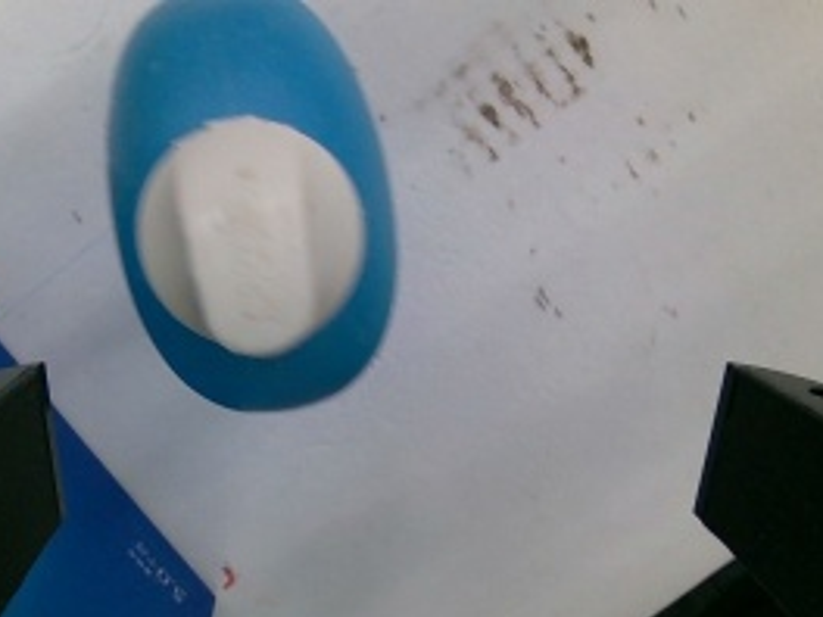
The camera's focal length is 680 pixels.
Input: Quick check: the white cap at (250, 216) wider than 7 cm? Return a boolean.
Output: False
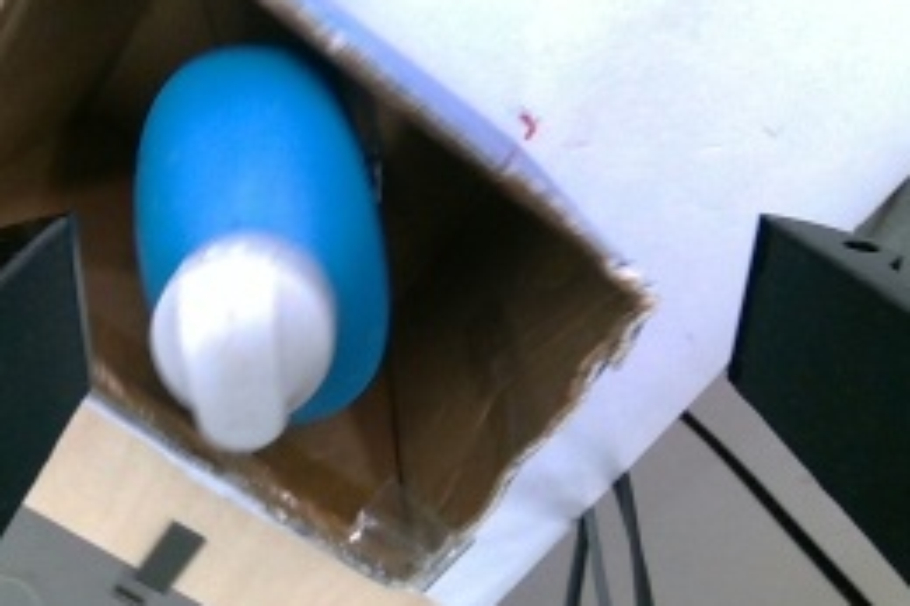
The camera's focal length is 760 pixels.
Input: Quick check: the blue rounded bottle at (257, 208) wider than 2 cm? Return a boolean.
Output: True
